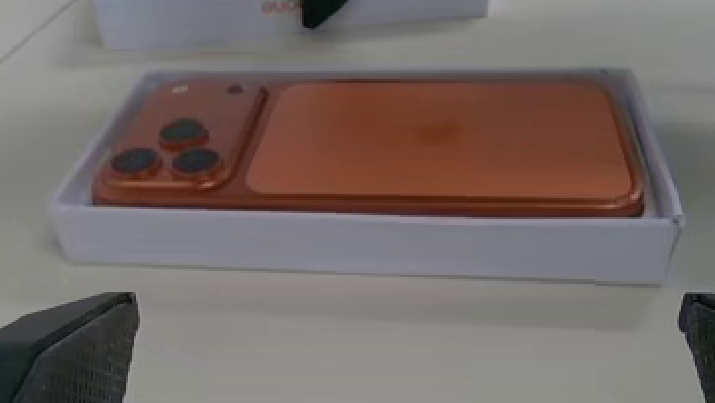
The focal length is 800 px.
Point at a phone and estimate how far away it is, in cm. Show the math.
Pixel: (472, 148)
Endpoints: (114, 146), (637, 146)
Size in the image = 637 - 114 = 523 px
Actual size ≈ 16.0 cm
Depth = focal length · actual size / size in the image = 800 · 16.0 / 523 = 24.5 cm
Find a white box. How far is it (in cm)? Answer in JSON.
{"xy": [572, 250], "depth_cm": 21.5}
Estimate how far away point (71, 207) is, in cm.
23.0
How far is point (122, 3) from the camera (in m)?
0.357
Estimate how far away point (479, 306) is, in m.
0.216
